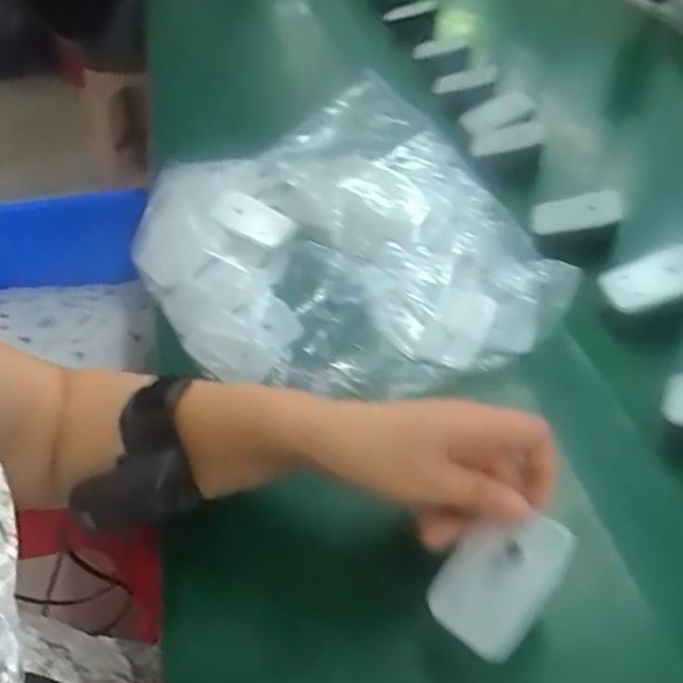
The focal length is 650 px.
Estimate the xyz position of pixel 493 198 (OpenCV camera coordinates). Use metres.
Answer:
(0.124, -0.116, 0.526)

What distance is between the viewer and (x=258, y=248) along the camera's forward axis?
0.518 meters

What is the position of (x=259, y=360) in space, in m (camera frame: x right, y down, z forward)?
(-0.056, 0.013, 0.442)

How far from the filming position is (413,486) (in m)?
0.301

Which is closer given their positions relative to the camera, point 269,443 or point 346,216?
point 269,443

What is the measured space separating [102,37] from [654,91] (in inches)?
43.42

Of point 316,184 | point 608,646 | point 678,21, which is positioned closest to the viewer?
point 608,646

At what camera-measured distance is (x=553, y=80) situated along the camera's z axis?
3.543 feet

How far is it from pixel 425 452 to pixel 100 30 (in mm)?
1378

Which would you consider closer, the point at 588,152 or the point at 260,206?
the point at 260,206

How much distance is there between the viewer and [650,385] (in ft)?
1.326

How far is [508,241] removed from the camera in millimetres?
490

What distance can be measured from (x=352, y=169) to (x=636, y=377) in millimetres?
283

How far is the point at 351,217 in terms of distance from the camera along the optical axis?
534 mm

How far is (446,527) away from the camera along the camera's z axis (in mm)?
322

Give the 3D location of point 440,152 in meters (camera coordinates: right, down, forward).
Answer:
(0.084, -0.162, 0.552)

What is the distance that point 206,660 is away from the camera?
32.7 centimetres

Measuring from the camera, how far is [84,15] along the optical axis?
1376mm

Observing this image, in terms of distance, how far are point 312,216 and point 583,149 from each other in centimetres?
74.3

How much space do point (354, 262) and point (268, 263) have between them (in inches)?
2.69

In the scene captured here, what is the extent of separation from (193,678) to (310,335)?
236 millimetres

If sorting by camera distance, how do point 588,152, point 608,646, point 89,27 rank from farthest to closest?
point 89,27 > point 588,152 > point 608,646
